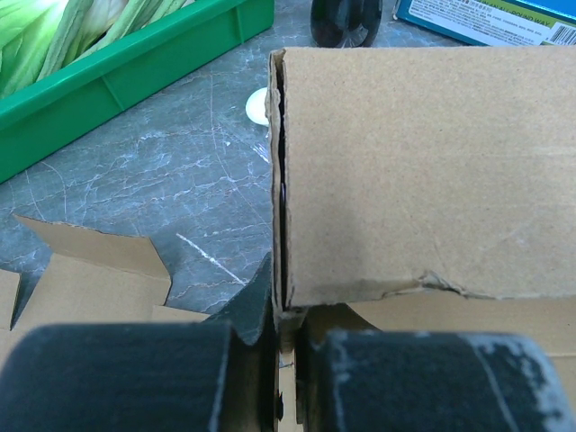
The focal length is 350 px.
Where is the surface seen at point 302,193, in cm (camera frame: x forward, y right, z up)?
(6.8, 0.2, 0.5)

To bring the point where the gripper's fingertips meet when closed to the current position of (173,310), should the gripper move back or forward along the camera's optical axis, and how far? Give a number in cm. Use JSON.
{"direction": "forward", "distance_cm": 6.8}

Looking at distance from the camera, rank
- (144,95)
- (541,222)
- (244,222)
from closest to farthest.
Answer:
(541,222) → (244,222) → (144,95)

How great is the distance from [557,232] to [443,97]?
0.113ft

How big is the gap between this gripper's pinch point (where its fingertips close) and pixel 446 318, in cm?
12.3

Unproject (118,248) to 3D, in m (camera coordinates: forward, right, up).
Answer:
(0.215, -0.107, -0.020)

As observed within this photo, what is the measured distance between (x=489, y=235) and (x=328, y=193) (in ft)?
0.10

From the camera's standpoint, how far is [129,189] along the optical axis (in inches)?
10.67

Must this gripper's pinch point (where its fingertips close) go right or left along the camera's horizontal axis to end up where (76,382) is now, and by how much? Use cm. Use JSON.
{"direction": "left", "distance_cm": 1.6}

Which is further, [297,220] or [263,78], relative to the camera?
[263,78]

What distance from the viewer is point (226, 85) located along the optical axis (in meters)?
0.32

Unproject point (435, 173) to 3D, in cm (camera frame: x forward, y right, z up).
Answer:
(6.8, 2.7, 0.8)

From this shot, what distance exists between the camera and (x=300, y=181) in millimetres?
69

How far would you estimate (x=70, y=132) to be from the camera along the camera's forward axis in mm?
277

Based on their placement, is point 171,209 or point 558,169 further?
point 171,209

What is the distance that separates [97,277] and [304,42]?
274 millimetres

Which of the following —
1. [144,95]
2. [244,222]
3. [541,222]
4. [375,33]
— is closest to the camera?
[541,222]

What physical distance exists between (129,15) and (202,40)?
0.06 metres

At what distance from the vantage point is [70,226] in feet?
0.66

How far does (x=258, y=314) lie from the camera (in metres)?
0.09

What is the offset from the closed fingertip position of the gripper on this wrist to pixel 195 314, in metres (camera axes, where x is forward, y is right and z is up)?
(0.063, -0.057, -0.040)

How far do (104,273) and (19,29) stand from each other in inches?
7.08

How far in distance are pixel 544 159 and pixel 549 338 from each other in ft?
0.16

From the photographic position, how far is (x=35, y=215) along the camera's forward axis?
261mm

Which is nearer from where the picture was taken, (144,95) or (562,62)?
(562,62)

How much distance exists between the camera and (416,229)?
64 millimetres

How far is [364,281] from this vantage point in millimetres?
61
